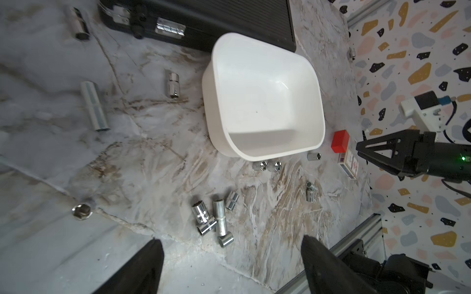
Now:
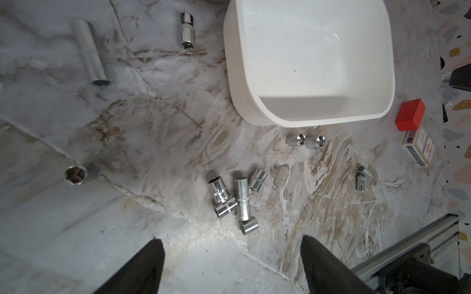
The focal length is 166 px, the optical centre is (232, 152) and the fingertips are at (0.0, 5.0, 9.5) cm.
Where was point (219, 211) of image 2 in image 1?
[202, 230]
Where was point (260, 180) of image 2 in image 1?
[233, 200]
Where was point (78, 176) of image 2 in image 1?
[80, 211]
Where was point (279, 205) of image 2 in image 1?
[249, 219]
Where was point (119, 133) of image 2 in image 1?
[115, 170]
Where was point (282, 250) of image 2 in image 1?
[253, 257]
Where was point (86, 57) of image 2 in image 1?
[90, 110]
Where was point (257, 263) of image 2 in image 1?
[233, 272]
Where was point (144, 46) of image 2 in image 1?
[138, 97]
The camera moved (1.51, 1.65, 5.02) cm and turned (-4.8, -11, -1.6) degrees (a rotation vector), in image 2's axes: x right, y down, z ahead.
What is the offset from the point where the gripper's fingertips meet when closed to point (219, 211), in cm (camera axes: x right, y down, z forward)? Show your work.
In image 1: (202, 230)
Lens distortion: small
Corrected for the turn = (202, 230) rotated by (4.8, 11, 1.6) degrees = (233, 212)
Disparity in x = 233 - 219 = 14 px
Pixels from centre = 233 - 232 = 1 px
Depth = (focal length × move right - pixels from centre × move ahead) / disparity = (166 × 1.51 - 1 × 5.02) / 14 = (250.66 - 5.02) / 14 = 245.64 / 14 = 17.5 cm
Right of the camera ≈ -1.4 cm
Down from the camera ≈ 5.8 cm
From the fingertips = (right, down, depth) - fingertips = (-1.4, 5.8, 17.5) - (0.0, 5.0, 9.5) = (-1.4, 0.8, 8.0) cm
Between the fingers? no
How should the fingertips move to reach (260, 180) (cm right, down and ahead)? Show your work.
In image 1: (233, 200)
Lens distortion: small
Corrected for the turn = (233, 200) rotated by (4.8, 11, 1.6) degrees = (264, 186)
Disparity in y = 186 - 180 = 6 px, too small to triangulate
Estimated depth ≈ 20.6 cm
Right of the camera ≈ 3.4 cm
Down from the camera ≈ 3.2 cm
From the fingertips = (right, down, depth) - fingertips = (3.4, 3.2, 20.6) - (0.0, 5.0, 9.5) = (3.4, -1.8, 11.1) cm
Between the fingers? no
